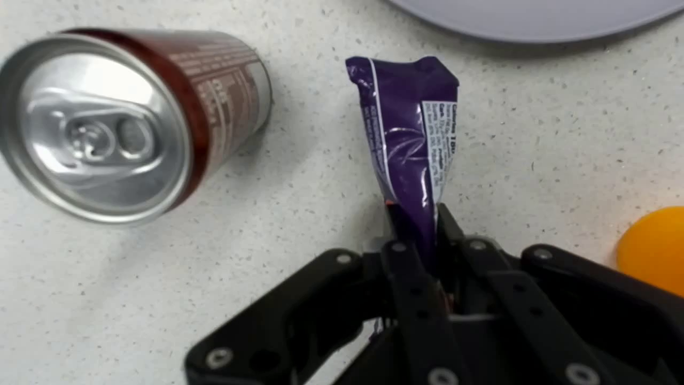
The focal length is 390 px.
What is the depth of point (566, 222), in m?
0.223
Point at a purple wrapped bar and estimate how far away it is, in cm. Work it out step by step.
Position in the image: (409, 133)
Edges: (374, 165), (455, 143)
Size in pixels = sqrt((455 - 374)^2 + (165 - 143)^2) = 84 px
Real size: about 3.2 cm
Depth = focal length * real size / size in pixels = 390 * 3.2 / 84 = 14.9 cm
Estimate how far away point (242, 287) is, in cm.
24.7
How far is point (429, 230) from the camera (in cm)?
14.4
